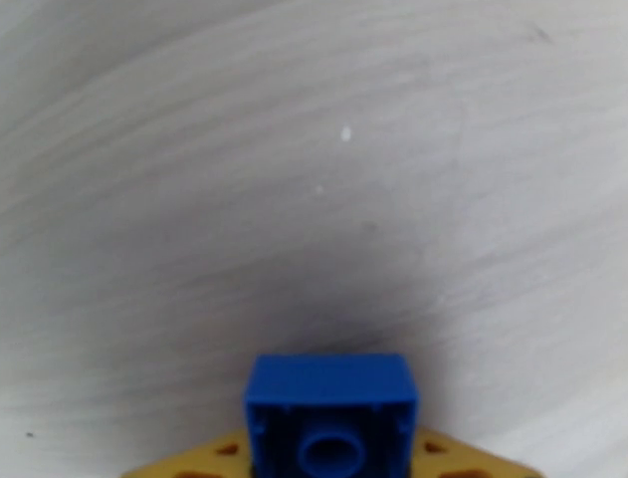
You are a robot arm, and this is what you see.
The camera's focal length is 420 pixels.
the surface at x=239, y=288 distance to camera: 4 inches
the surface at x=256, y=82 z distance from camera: 3 inches
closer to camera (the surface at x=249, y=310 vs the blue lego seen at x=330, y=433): the blue lego seen at x=330, y=433
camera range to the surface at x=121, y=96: 3 inches
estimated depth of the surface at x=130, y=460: 4 inches
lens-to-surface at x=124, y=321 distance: 4 inches
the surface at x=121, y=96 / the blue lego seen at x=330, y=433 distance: 3 inches
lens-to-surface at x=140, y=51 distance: 3 inches
